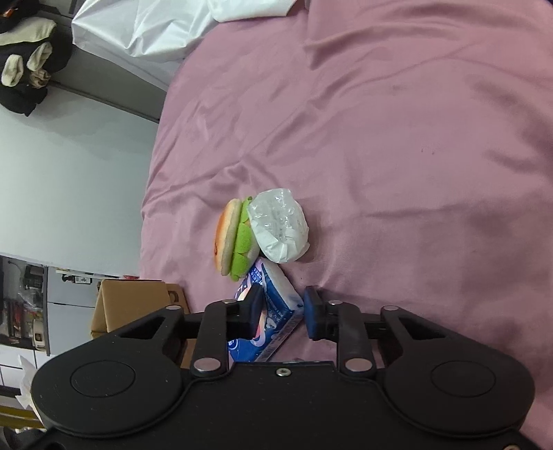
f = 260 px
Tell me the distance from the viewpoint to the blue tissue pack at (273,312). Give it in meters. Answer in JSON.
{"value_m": 0.130}
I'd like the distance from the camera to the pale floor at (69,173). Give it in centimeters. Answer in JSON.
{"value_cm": 91.7}
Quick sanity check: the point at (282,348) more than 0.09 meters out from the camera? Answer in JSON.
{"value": true}
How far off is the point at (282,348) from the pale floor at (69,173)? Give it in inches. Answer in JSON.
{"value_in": 52.7}
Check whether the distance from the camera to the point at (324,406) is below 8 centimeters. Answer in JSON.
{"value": true}
